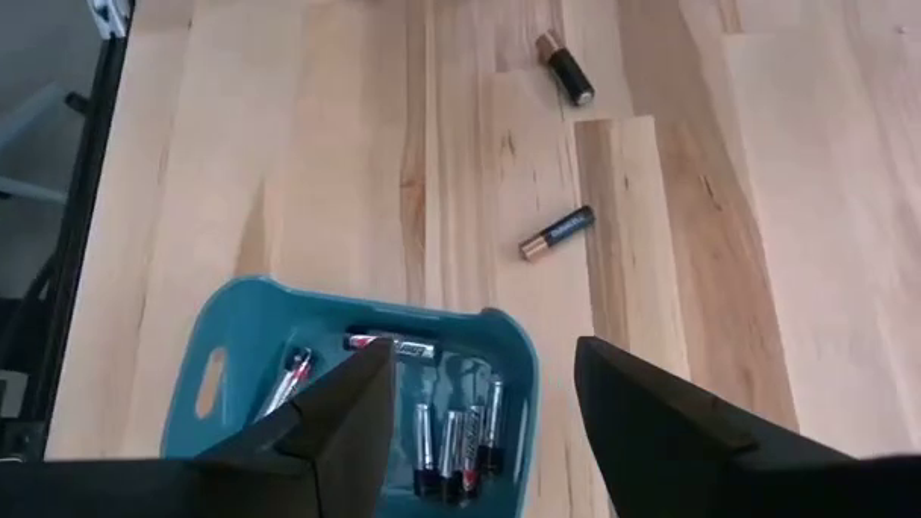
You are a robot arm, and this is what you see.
Do I correct left or right to get aligned with the teal tray at (x=262, y=318)?

Left

Forward gap along the gripper's pointing direction between gripper tips and the teal tray at (x=262, y=318), in millimetres? Roughly is fine.

Around 129 mm

how to center the jaws on the black-and-silver battery at (x=452, y=476)? left or right, up or down, how much
I need it in millimetres. Roughly is fine.

Left 7 mm and down 117 mm

find the forward offset of the black-and-silver battery at (x=452, y=476) from the fingertips along the approach axis
I need it in millimetres. Roughly is fine.

Around 90 mm

